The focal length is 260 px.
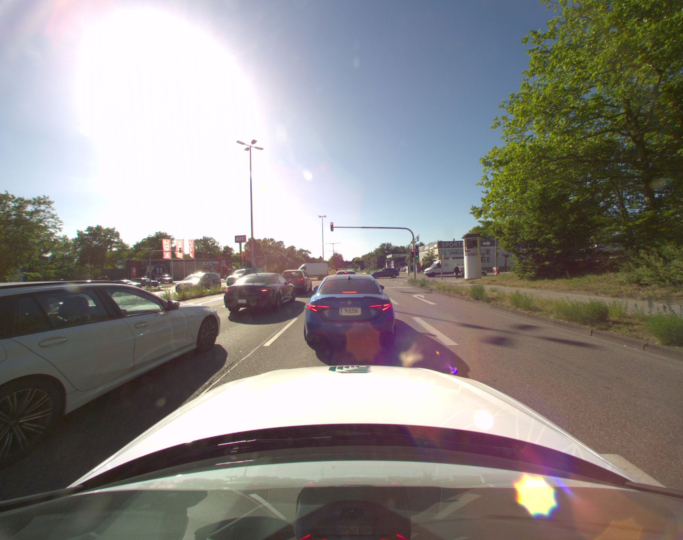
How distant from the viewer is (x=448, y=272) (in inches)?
1510

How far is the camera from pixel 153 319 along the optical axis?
142 inches

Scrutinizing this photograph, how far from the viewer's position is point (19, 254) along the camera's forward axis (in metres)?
19.5

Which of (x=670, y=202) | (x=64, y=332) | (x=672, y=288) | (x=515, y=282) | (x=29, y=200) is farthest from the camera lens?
(x=29, y=200)

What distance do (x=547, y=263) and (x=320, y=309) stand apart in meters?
14.6

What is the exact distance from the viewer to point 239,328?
673 cm

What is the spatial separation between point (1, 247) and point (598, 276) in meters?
36.9

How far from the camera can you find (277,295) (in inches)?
364

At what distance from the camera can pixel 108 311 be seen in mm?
3010

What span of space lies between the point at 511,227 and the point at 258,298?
50.4ft

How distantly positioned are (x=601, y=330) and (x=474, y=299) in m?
5.66

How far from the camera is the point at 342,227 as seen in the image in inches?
980

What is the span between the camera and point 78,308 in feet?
12.8

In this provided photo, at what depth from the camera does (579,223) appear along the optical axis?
1357cm

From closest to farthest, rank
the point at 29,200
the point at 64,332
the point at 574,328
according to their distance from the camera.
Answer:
the point at 64,332 < the point at 574,328 < the point at 29,200

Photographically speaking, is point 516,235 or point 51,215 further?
point 51,215

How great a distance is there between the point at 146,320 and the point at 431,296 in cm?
1281

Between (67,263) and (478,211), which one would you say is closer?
(478,211)

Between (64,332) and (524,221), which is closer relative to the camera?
(64,332)

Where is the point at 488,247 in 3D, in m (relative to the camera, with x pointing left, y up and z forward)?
(-30.50, 4.36, 54.84)

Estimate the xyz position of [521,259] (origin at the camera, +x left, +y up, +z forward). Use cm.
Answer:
(-1071, 57, 1562)

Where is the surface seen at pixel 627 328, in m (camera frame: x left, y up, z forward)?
(-6.01, -1.26, 5.45)

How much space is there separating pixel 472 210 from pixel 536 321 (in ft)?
67.5
